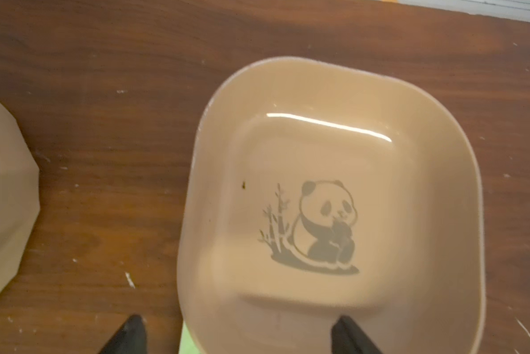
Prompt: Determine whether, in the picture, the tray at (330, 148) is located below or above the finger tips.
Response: The tray at (330, 148) appears above the finger tips in the picture.

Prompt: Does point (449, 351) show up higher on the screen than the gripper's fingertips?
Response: No.

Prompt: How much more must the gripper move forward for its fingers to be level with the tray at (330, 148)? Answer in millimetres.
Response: 97 mm forward.

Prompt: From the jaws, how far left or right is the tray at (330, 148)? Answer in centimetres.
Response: Looks like 5.6 cm to the right.

